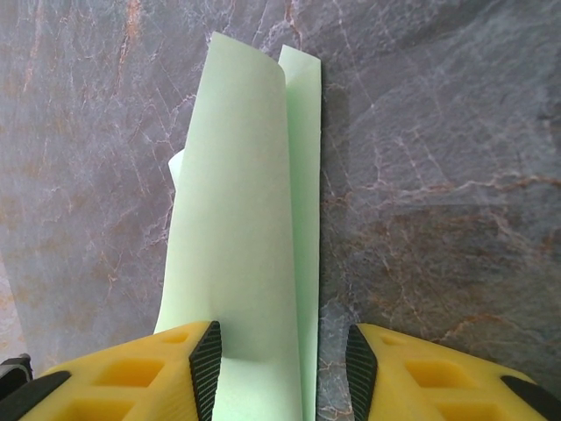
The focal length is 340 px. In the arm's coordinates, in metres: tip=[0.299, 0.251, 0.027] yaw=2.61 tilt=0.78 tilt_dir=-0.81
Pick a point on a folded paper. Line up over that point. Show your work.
Folded paper: at (237, 219)
Where the gripper would land: (298, 327)
Offset right in the image ≈ -0.015 m
Offset up in the image ≈ 0.031 m
Image right, in the arm's axes = (cos(yaw), sin(yaw)) = (cos(2.61), sin(2.61)) = (-0.862, 0.507)
Image up, in the arm's axes = (-sin(yaw), cos(yaw)) = (-0.507, -0.862)
Move = offset right · image right + offset up · image up = -0.015 · (-0.862, 0.507) + 0.031 · (-0.507, -0.862) = (-0.003, -0.034) m
Target = tip + move = (0.299, 0.251) + (-0.003, -0.034) = (0.296, 0.217) m
Distance to move = √((-0.003)² + (-0.034)²) = 0.034 m
Lined up to begin with (within 0.02 m)? 0.034 ≥ 0.02, so no
